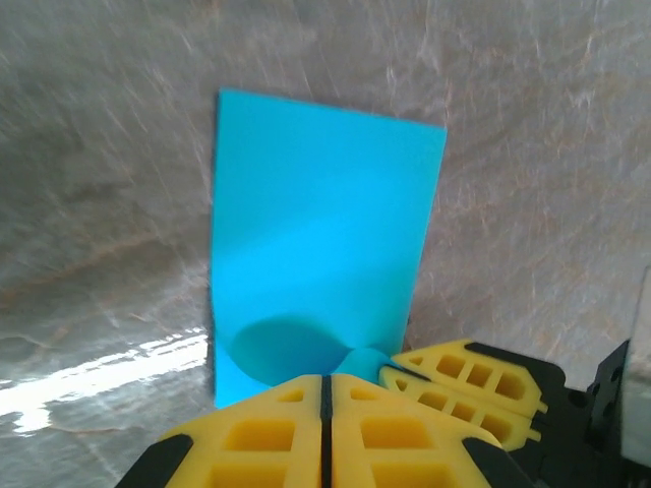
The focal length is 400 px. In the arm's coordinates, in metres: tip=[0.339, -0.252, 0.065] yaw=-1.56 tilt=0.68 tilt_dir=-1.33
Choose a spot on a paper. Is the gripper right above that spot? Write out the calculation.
Paper: at (323, 188)
Where the gripper would land: (233, 316)
Gap right in the image ≈ 0.036 m
Gap up in the image ≈ 0.039 m
Image right, in the arm's axes = (cos(yaw), sin(yaw)) = (cos(-1.56), sin(-1.56)) = (0.011, -1.000)
Image up, in the arm's axes = (-sin(yaw), cos(yaw)) = (1.000, 0.011)
Move = gap right × image right + gap up × image up = 0.036 × (0.011, -1.000) + 0.039 × (1.000, 0.011) = (0.039, -0.036) m
New position = tip + move = (0.339, -0.252) + (0.039, -0.036) = (0.378, -0.288) m
Distance to move = √(0.039² + (-0.036)²) = 0.053 m
Lined up (within 0.02 m)? 0.053 ≥ 0.02, so no
